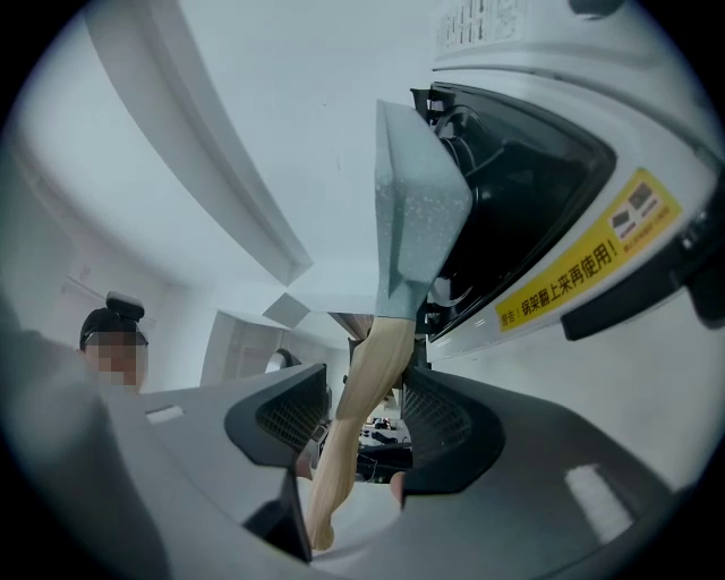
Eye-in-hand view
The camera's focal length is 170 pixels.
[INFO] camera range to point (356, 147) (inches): 16.0
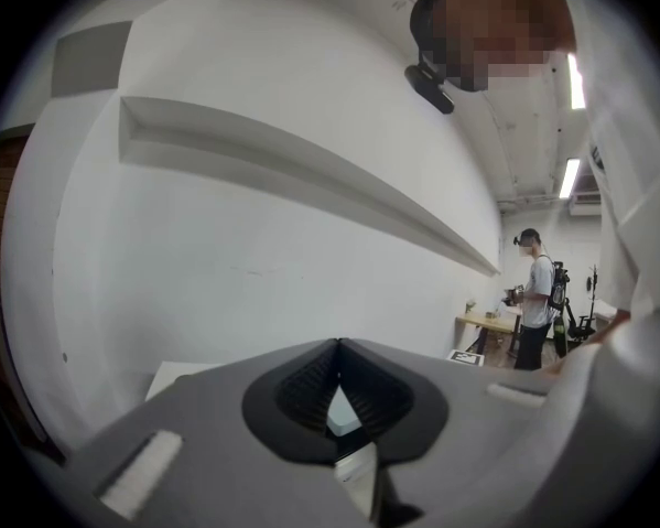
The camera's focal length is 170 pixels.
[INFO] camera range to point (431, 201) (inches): 32.3
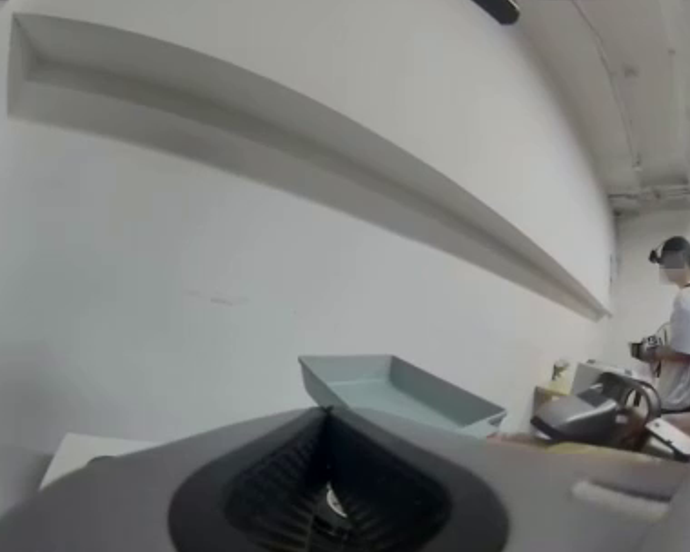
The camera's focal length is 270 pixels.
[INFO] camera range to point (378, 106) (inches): 23.2
